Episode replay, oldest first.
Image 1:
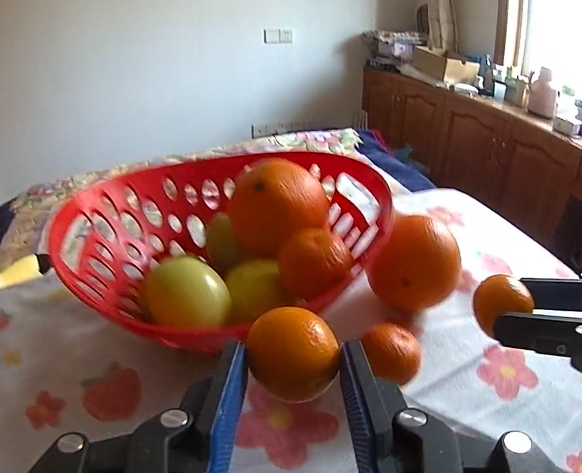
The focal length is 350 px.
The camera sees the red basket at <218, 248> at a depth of 299 mm.
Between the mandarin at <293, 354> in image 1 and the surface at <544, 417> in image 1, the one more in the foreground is the mandarin at <293, 354> in image 1.
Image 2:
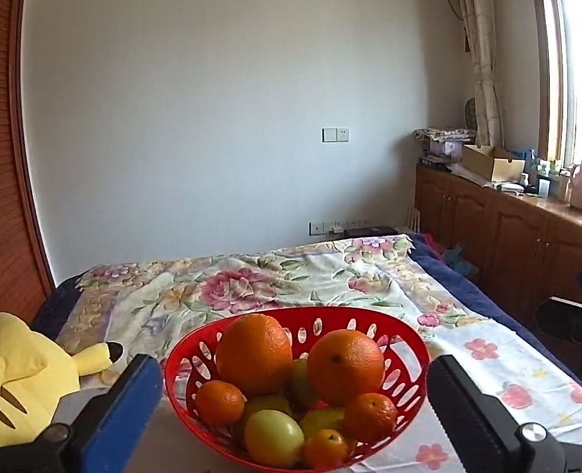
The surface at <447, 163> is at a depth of 1990 mm.
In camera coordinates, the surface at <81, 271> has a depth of 2044 mm.
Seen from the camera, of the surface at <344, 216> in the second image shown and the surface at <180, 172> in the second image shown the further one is the surface at <344, 216> in the second image shown.
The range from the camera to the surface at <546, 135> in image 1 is 1052 mm.
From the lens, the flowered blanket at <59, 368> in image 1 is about 224 mm away.
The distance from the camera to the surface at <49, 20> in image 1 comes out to 1293 mm.
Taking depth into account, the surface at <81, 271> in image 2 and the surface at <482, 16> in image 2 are 3025 mm apart.
